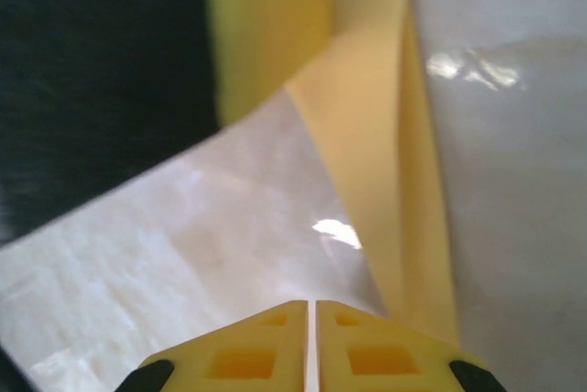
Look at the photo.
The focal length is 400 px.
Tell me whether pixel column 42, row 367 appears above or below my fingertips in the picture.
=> below
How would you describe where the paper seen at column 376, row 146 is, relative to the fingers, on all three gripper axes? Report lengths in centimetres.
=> 1.5 right / 3.7 up / 1.6 forward
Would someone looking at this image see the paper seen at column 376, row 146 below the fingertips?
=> no
